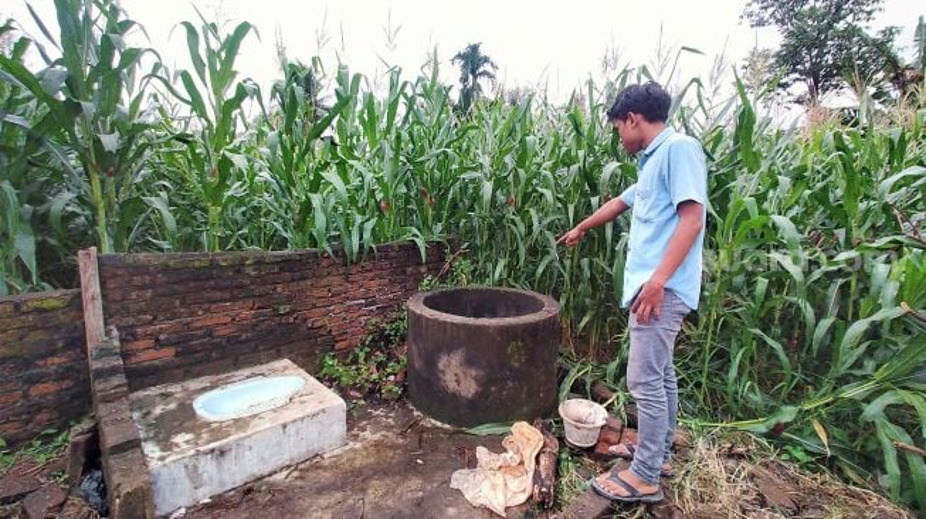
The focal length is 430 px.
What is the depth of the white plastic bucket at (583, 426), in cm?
190.4
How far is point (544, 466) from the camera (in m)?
1.64
